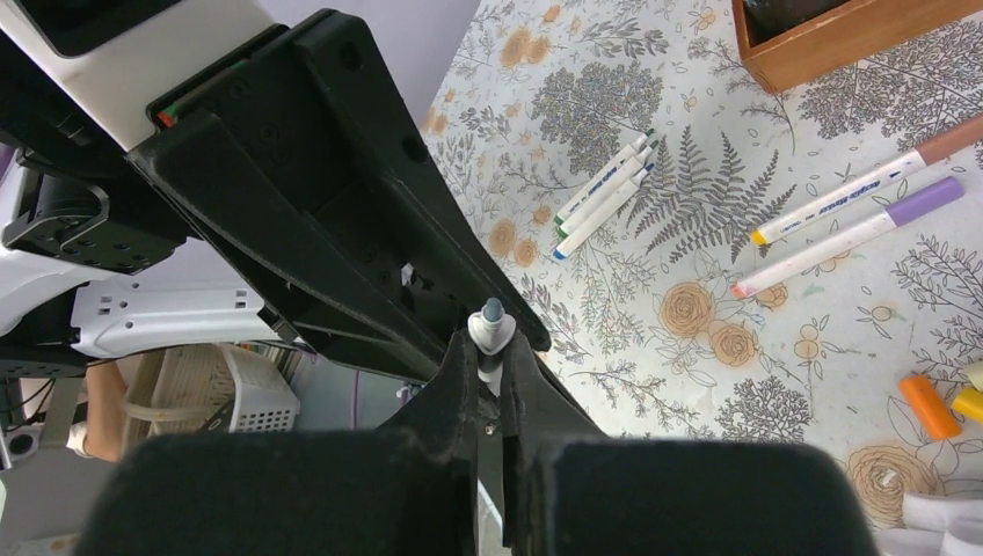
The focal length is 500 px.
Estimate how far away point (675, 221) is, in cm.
37.2
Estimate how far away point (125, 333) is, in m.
0.399
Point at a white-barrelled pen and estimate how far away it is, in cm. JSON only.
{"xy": [619, 197], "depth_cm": 40.6}
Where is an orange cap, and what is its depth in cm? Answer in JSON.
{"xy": [916, 388], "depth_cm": 24.6}
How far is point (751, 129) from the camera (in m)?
0.341
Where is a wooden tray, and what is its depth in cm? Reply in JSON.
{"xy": [861, 28], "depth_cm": 27.6}
